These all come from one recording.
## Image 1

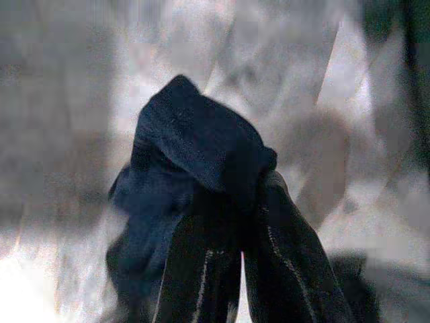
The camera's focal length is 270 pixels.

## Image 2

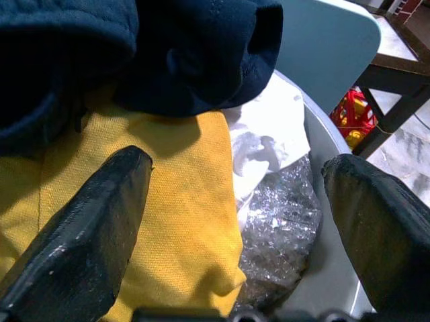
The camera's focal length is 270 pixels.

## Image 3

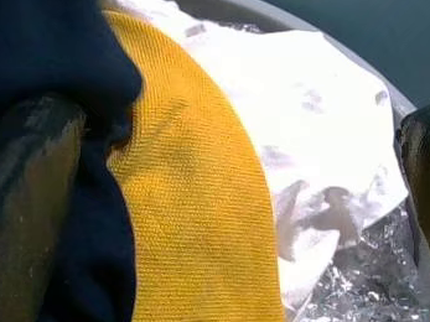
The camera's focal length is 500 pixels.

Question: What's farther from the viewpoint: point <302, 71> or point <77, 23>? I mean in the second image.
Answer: Point <302, 71> is the more distant one.

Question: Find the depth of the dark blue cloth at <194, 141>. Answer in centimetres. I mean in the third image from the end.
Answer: About 7.3 centimetres.

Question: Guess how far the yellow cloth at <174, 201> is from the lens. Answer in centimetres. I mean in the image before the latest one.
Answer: The yellow cloth at <174, 201> sits about 12.7 centimetres away.

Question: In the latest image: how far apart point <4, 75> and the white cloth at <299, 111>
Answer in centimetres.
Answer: My estimate is 11.3 centimetres.

